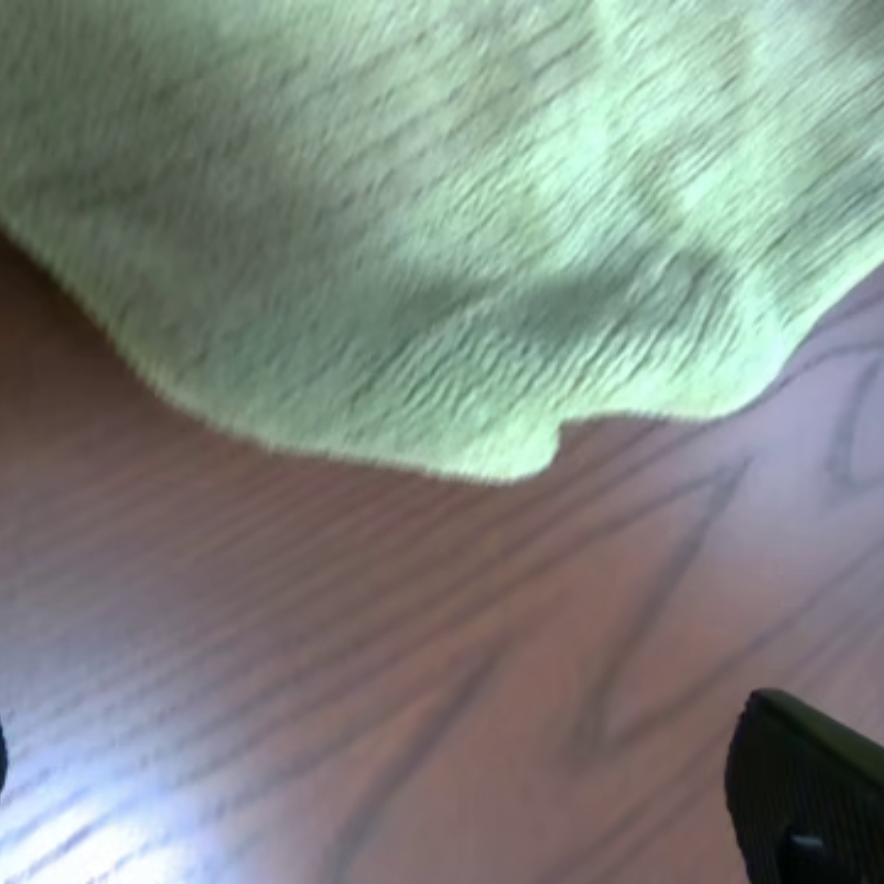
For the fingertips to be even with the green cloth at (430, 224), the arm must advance 12 cm.
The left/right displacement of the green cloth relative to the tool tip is 2 cm right.
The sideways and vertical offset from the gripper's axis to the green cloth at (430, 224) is 2 cm right and 4 cm up.
